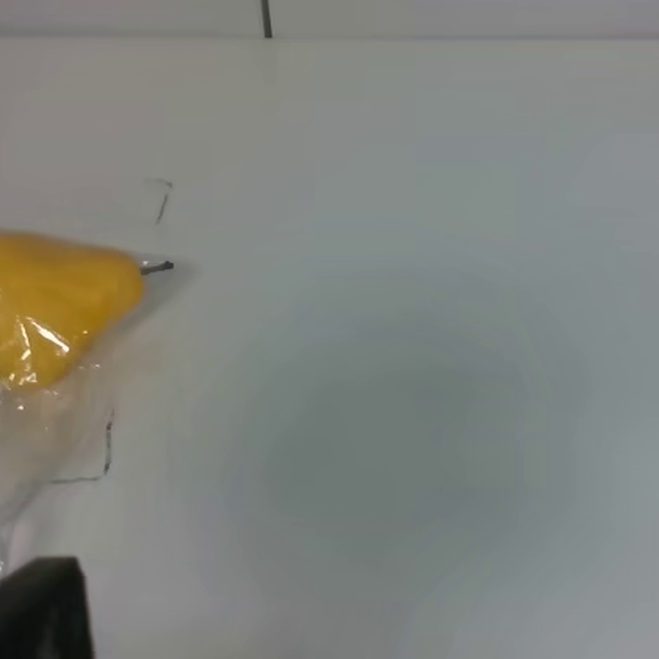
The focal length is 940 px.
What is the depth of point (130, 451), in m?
0.471
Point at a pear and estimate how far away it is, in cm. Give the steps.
Position in the image: (32, 302)
Endpoints: (31, 388), (61, 239)
Size in the image = √((61 - 31)² + (388 - 239)²) = 152 px
True size ≈ 8.3 cm
Distance = focal length · true size / size in the image = 940 · 8.3 / 152 = 51.3 cm
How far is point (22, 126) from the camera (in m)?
0.660
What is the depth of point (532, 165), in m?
0.613
